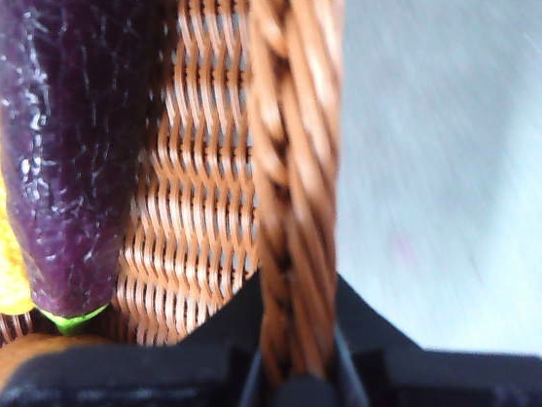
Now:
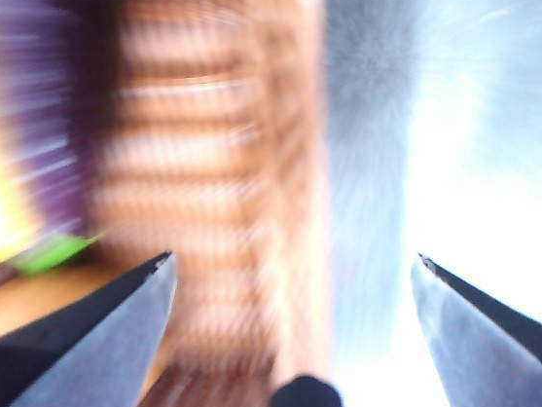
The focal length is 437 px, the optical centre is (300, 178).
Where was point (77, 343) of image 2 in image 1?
on the gripper
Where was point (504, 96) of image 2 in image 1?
out of view
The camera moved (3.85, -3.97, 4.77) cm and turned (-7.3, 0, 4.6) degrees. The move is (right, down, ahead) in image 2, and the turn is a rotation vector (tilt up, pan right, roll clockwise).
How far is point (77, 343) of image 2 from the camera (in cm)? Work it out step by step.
In image 1: it moves with the camera, so can't triangulate
Estimated depth ~ 8.0 cm
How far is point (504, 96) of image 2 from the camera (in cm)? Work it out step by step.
In image 1: out of view, so can't triangulate
Estimated depth ~ 14.8 cm
